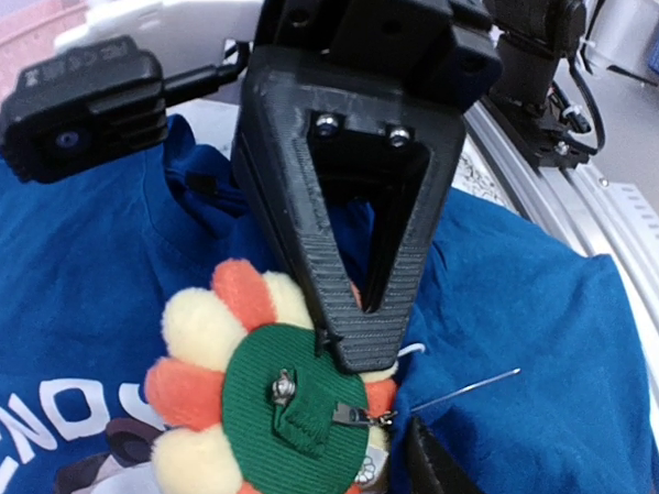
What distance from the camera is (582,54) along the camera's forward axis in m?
0.464

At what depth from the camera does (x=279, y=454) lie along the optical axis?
0.228 feet

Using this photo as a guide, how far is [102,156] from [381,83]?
0.297 feet

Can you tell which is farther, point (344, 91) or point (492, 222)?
point (492, 222)

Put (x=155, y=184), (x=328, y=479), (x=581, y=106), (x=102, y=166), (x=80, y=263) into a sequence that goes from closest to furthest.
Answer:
1. (x=328, y=479)
2. (x=80, y=263)
3. (x=155, y=184)
4. (x=102, y=166)
5. (x=581, y=106)

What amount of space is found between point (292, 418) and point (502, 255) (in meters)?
0.137

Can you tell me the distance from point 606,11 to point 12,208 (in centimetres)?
77.8

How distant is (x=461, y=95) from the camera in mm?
104

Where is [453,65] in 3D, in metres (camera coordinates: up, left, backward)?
(0.051, -0.035, -0.093)

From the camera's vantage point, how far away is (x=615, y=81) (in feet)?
1.474

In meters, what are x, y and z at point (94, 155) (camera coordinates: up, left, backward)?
(0.029, 0.075, -0.102)

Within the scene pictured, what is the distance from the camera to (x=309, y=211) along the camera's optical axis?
0.092 m

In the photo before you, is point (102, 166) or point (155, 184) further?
point (102, 166)

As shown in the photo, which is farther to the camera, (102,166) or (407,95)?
(102,166)

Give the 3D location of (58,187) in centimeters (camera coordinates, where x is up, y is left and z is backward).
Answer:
(3.6, 16.5, -18.6)

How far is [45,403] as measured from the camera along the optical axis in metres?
0.111

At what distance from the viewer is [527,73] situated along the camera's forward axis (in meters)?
0.275

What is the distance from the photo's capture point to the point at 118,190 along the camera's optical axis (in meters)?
0.185

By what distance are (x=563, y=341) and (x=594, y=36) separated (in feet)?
1.970

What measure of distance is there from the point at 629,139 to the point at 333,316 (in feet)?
1.424

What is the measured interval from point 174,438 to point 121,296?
0.349 feet

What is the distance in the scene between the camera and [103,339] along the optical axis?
13.3 centimetres

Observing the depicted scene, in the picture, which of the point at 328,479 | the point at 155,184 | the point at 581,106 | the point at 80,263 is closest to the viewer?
the point at 328,479
